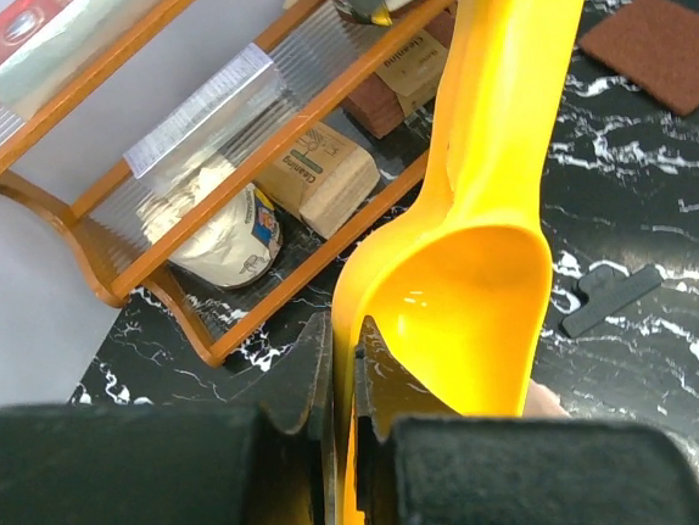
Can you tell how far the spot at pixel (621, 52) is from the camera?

about 53.0 centimeters

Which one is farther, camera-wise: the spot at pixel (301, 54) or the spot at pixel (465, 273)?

the spot at pixel (301, 54)

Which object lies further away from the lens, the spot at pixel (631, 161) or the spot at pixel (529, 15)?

the spot at pixel (631, 161)

